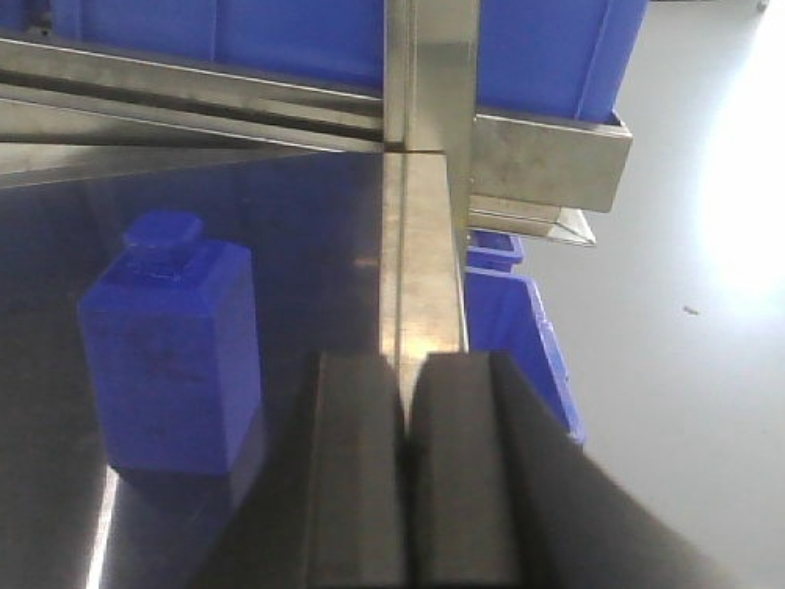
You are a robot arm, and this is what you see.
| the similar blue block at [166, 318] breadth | 6 cm |
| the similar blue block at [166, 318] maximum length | 9 cm |
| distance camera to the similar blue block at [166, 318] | 25 cm |
